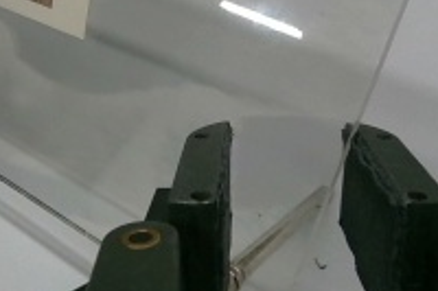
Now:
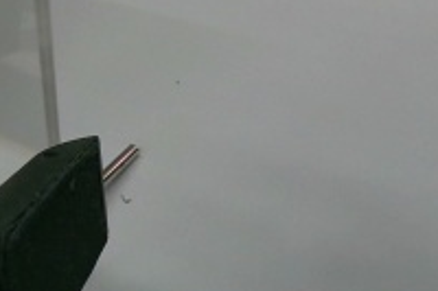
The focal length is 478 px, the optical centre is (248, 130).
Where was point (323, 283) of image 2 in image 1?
out of view
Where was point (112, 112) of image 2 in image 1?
[292, 133]
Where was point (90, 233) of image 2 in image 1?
on the gripper
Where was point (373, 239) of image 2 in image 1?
out of view
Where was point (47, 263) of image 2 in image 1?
on the gripper
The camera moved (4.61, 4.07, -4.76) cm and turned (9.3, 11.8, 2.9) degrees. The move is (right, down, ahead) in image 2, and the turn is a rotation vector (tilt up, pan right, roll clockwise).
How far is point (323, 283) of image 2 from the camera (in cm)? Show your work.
In image 1: out of view, so can't triangulate
Depth by eye: about 17.8 cm
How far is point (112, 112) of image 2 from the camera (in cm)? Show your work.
In image 1: (292, 133)
Lens distortion: small
With the camera's turn undone = (292, 133) rotated by (-9.3, -11.8, -2.9) degrees = (195, 212)
Parallax in y = 212 - 112 = 100 px
Pixels from centre = 212 - 130 = 82 px
Depth = (focal length * move down - pixels from centre * move ahead) / parallax = (478 * 4.07 - 82 * (-4.76)) / 100 = (1945.46 - (-390.32)) / 100 = 2335.78 / 100 = 23.4 cm
